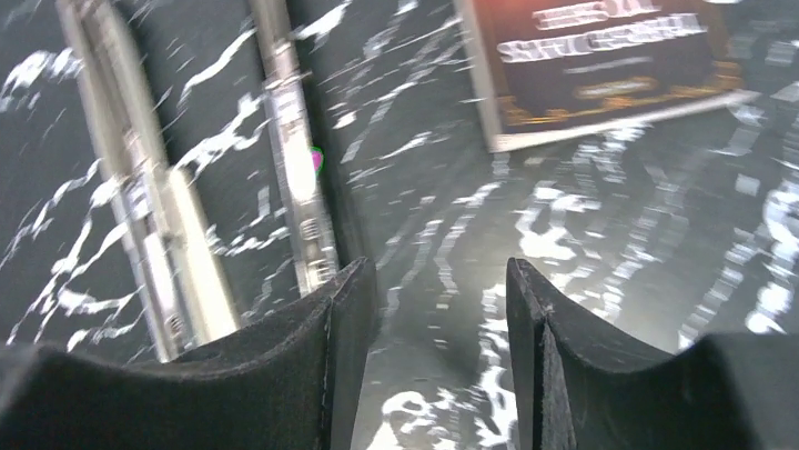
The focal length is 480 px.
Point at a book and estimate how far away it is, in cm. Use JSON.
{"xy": [595, 28], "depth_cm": 27.5}
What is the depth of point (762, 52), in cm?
27.7
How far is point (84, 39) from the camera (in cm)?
28.0
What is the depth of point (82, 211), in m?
0.281
